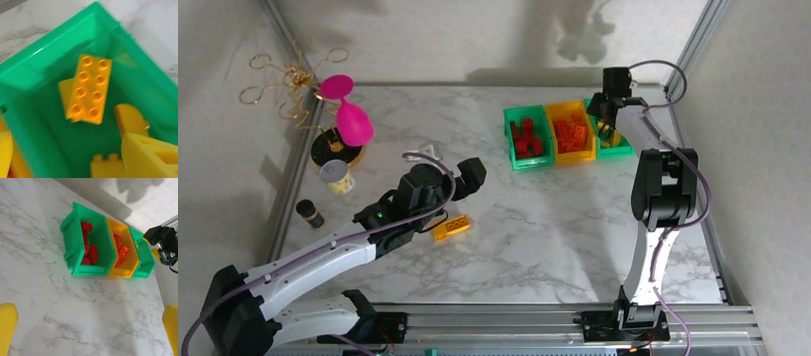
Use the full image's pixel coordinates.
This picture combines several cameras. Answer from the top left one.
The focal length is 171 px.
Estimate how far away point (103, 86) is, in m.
0.161
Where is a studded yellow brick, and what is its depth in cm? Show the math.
Position in the image: (89, 89)
Endpoints: (83, 121), (96, 56)
Apparent span = sqrt((96 - 83)^2 + (121 - 56)^2) = 66 px
True span: about 6.4 cm
Distance from the camera = focal length * true span / apparent span = 171 * 6.4 / 66 = 16.6 cm
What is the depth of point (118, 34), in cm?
13.8
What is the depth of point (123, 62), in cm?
15.3
